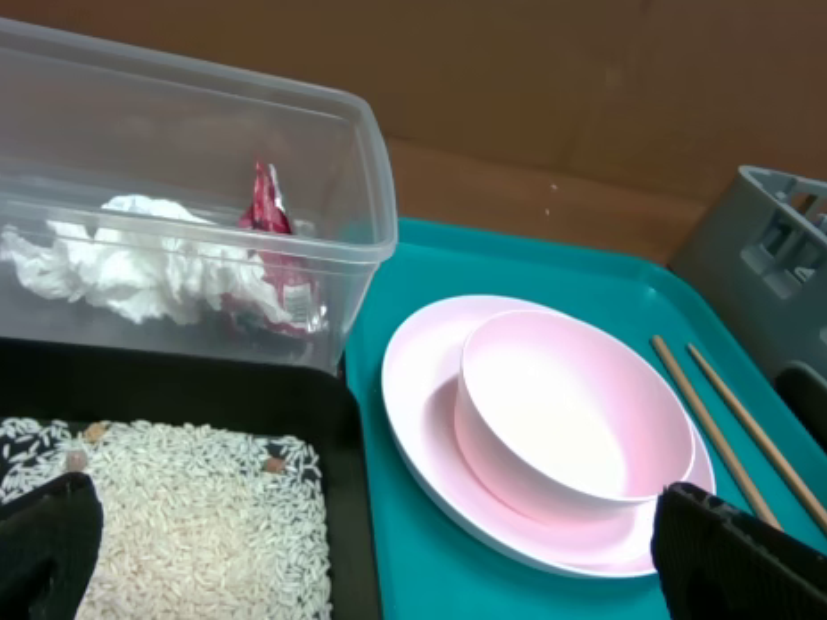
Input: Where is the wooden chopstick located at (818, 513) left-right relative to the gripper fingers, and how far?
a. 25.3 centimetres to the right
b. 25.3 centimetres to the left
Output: a
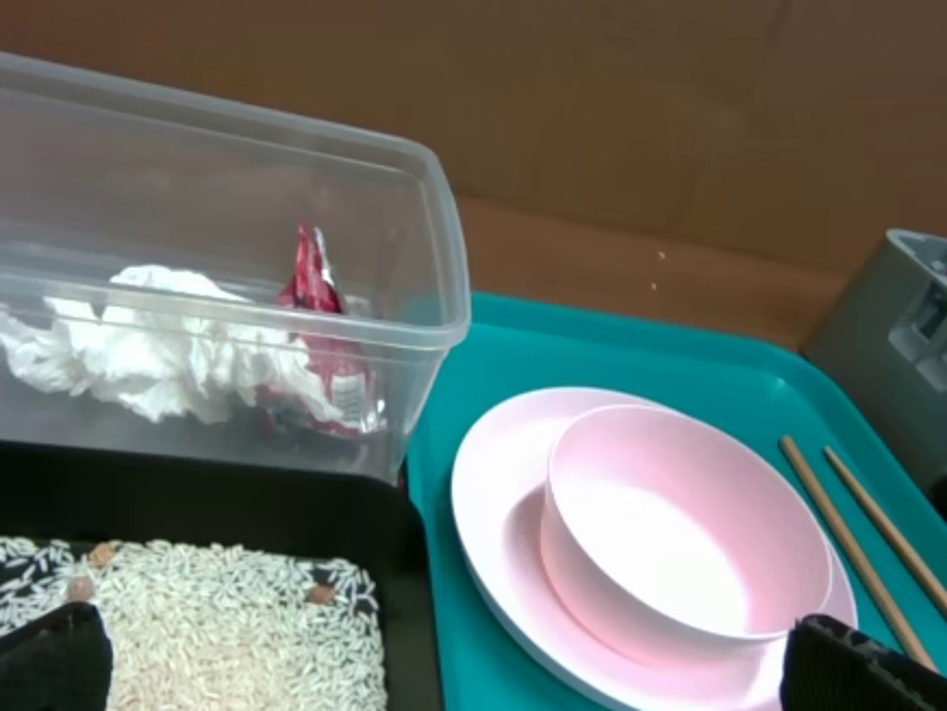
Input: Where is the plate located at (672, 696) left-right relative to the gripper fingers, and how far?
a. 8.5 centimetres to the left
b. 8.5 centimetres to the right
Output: b
